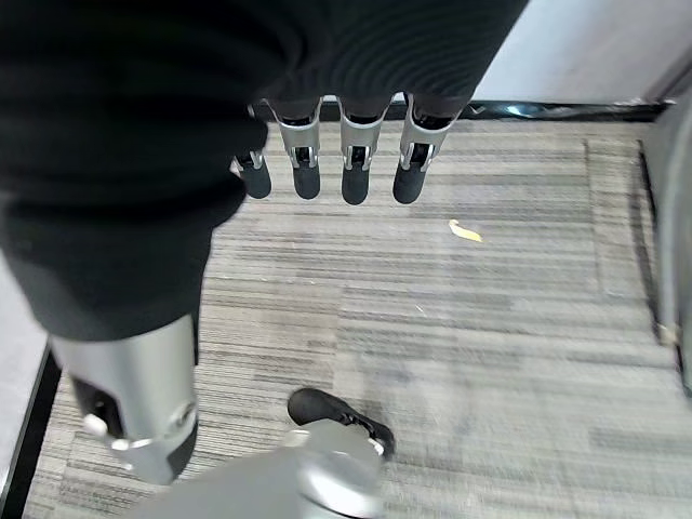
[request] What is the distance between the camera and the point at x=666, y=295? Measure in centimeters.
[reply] 53.8 cm
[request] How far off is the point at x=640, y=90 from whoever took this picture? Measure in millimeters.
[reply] 599 mm
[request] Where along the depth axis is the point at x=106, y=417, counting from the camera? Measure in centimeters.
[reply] 6.7 cm
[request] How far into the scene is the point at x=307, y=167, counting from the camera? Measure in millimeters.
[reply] 177 mm
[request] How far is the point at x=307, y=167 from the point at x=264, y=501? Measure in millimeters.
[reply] 200 mm
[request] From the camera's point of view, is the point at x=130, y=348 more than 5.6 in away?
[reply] nope
